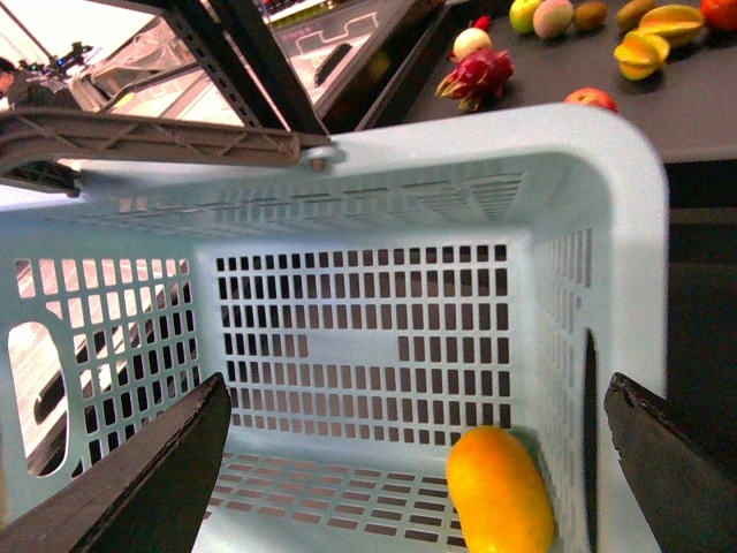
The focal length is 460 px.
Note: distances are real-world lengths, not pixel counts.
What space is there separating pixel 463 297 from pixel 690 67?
68.5 centimetres

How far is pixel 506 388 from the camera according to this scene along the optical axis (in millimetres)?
381

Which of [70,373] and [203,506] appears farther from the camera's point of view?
[70,373]

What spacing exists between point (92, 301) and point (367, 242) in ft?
0.724

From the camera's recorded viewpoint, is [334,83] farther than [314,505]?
Yes

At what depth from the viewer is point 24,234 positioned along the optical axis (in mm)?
293

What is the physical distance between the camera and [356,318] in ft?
1.366

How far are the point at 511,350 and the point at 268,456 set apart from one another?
0.828 feet

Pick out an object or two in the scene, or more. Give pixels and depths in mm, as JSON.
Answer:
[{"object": "dragon fruit", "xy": [478, 75], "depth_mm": 929}, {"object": "basket", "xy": [347, 347], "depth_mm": 420}, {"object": "mango", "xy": [498, 490], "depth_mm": 295}]

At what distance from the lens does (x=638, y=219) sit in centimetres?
15.6

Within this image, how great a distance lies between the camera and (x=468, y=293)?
0.380 meters

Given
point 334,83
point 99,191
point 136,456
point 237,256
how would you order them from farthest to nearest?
point 334,83 → point 237,256 → point 99,191 → point 136,456

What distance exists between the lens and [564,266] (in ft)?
0.809

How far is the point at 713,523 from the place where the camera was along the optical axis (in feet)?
0.233

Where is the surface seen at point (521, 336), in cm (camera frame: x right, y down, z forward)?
(12.2, 4.4, 36.7)

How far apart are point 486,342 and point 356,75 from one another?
85.2 cm

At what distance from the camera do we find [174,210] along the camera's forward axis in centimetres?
27.3

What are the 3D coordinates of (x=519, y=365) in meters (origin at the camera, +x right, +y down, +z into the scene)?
(0.122, 0.068, 0.370)
